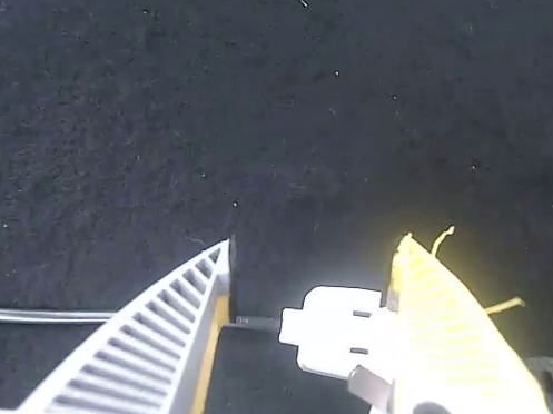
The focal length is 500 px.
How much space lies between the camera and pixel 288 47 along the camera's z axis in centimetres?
23.0

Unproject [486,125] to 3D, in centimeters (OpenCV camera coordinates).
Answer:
(9.6, -3.7, 22.7)

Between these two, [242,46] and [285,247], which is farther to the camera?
[242,46]

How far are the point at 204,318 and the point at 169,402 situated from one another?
0.02 m

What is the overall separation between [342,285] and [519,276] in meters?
0.07

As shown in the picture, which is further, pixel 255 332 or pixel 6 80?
pixel 6 80

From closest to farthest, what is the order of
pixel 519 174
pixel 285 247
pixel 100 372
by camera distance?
pixel 100 372, pixel 285 247, pixel 519 174

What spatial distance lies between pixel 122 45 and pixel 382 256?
0.14m

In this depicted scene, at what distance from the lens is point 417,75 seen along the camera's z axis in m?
0.23

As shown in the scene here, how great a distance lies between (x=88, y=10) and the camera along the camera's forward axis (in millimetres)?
225

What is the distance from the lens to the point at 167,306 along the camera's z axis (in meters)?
0.10

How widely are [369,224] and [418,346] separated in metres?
0.12

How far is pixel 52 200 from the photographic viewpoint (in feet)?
0.63

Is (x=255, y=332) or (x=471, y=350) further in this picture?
(x=255, y=332)

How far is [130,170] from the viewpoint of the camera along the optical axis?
199mm

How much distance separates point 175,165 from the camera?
7.96 inches

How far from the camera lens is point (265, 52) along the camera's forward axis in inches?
8.96

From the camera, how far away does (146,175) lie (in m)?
0.20

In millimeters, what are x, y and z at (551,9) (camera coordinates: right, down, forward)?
(144, -104, 259)

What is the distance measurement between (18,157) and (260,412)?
0.426 feet

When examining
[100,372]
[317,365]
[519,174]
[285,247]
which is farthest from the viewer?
[519,174]

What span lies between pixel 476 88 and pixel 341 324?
13.6cm

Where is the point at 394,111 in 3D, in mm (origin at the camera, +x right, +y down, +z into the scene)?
(53, -43, 224)
